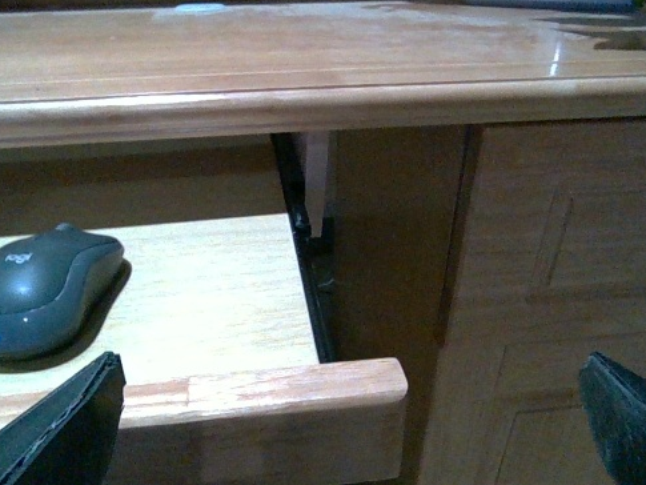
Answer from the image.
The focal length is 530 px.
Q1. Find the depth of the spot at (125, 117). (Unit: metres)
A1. around 0.303 metres

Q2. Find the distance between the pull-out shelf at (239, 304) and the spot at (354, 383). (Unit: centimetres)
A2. around 8.5 centimetres

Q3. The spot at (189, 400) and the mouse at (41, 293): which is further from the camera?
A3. the mouse at (41, 293)

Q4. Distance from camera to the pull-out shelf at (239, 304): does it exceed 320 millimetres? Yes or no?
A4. no

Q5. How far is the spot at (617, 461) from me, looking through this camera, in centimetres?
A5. around 9.2 centimetres

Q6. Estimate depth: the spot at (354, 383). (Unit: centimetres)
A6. around 18.8 centimetres

